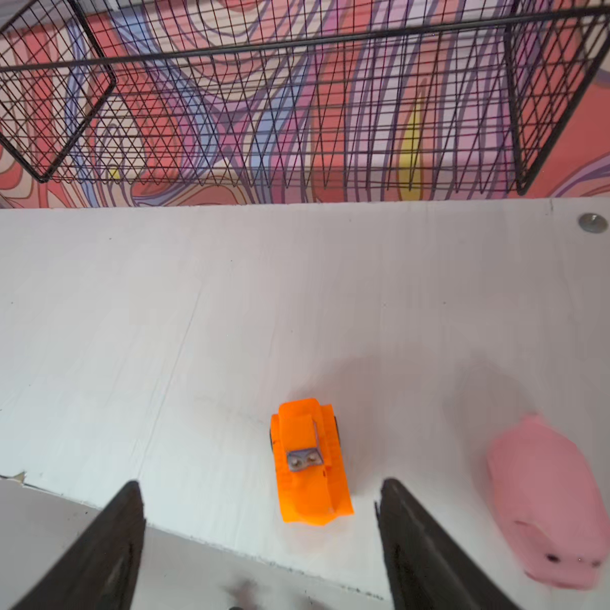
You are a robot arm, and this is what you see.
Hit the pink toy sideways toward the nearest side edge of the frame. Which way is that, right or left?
Right

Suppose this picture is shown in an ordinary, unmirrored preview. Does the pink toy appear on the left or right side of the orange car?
Right

